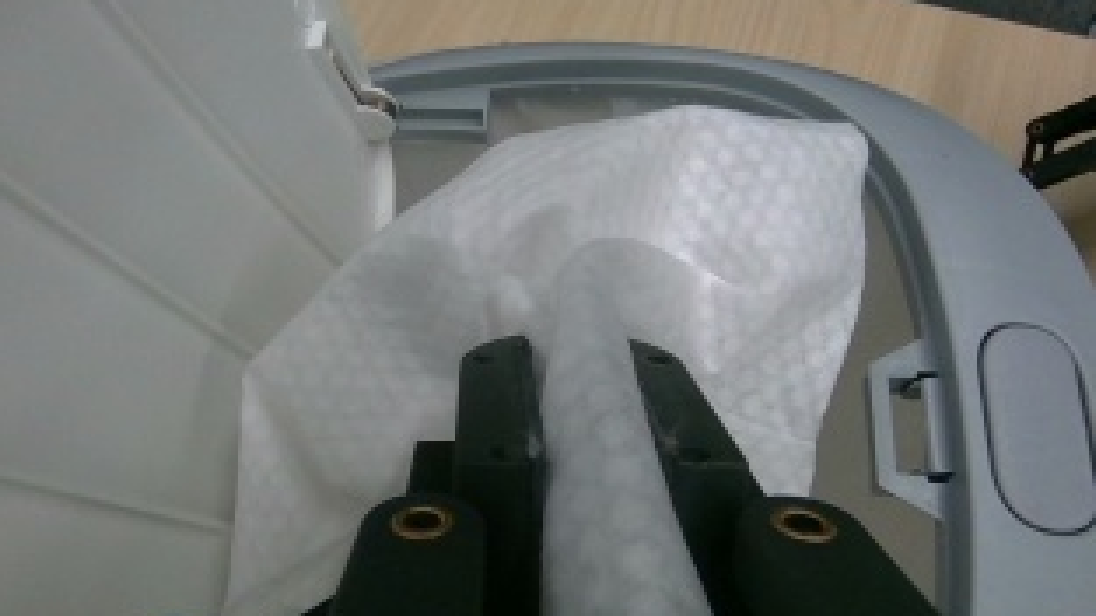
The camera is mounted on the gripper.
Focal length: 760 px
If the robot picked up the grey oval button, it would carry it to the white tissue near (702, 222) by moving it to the left in the frame.
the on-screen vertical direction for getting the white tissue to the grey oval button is down
